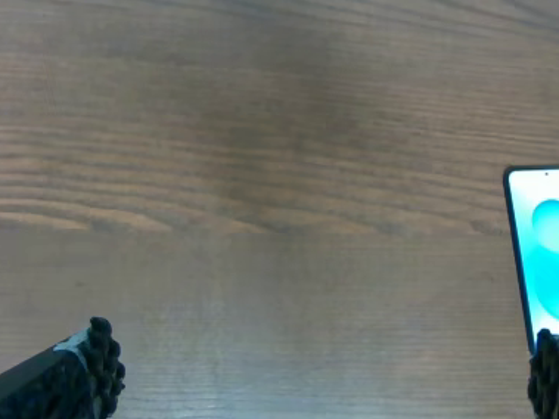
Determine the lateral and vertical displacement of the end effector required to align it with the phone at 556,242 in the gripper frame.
right: 18.9 cm, down: 14.2 cm
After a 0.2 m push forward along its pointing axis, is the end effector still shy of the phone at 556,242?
yes
